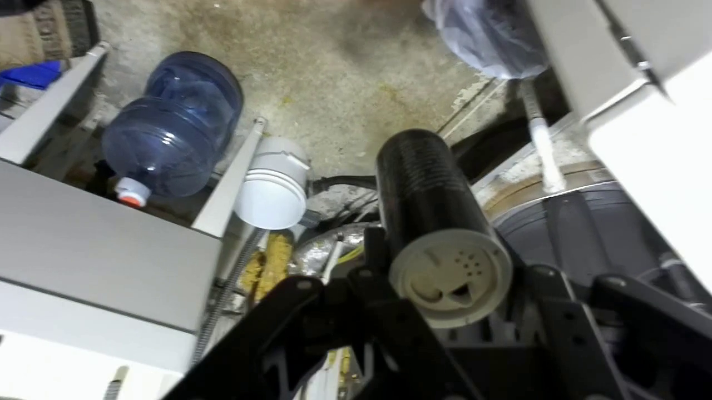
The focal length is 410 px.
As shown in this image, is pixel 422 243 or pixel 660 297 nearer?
pixel 660 297

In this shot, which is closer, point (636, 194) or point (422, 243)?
point (422, 243)

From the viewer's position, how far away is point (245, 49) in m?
0.80

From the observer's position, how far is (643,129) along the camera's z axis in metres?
0.29

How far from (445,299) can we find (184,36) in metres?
0.83

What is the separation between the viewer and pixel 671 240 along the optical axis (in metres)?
0.32

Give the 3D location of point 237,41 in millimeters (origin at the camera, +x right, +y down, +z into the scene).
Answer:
(-235, -315, 793)

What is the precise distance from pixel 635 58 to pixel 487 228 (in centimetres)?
24.1

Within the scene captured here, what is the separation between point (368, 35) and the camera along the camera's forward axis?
2.483 ft

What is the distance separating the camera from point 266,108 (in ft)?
2.98

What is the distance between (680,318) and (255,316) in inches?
4.18

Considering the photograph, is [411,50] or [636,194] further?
[411,50]

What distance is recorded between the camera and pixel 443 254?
0.476 ft

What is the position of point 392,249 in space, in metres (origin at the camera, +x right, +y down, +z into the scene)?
(0.012, 0.017, 0.147)

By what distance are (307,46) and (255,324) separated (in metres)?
0.77

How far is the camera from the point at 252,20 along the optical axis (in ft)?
2.48

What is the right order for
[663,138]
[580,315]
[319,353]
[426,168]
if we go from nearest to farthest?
[580,315] < [319,353] < [426,168] < [663,138]

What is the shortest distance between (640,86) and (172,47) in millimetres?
811

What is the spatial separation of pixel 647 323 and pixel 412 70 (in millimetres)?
756

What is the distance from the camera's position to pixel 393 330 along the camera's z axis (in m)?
0.09

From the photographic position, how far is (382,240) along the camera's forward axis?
0.493 ft

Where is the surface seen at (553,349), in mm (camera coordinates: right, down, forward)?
(40, 31, 85)

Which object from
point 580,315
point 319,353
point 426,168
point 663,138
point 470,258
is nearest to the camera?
point 580,315
